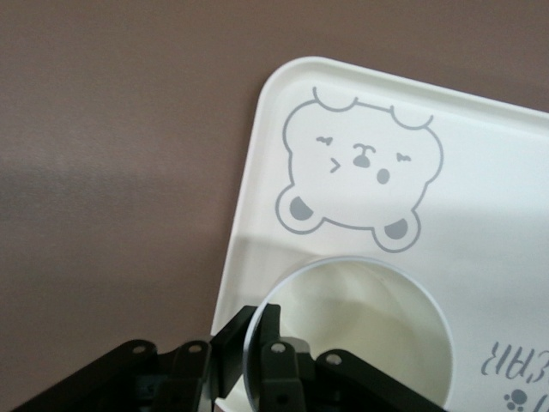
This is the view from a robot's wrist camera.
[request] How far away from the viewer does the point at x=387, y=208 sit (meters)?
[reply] approximately 0.211 m
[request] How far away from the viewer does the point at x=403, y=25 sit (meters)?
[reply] approximately 0.208 m
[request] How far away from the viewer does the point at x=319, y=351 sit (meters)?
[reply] approximately 0.199 m
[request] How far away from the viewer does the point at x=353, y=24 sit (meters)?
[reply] approximately 0.206 m
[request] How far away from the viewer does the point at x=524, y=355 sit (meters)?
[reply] approximately 0.222 m
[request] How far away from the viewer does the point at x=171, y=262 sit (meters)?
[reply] approximately 0.204 m
